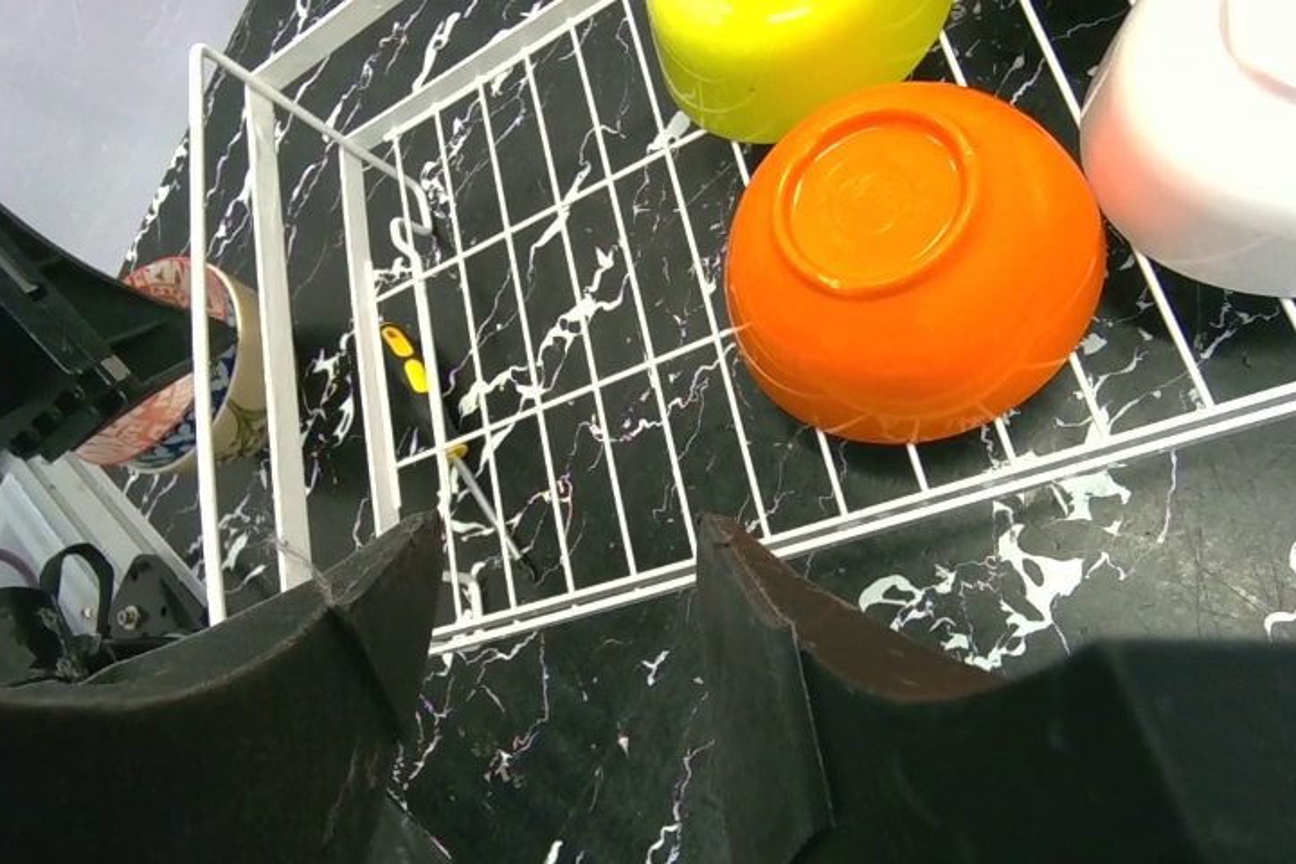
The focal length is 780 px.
> Camera distance of the orange bowl located at [918, 256]?
20.5 cm
> Nearer to camera: the white bowl located at [1224, 107], or the rack?
The white bowl
> In the real world, how wide is the orange bowl located at [918, 256]?
10.8 cm
> Could you tell me how far apart the white bowl located at [1224, 107] and the orange bowl located at [918, 256] really are?
7.6 cm
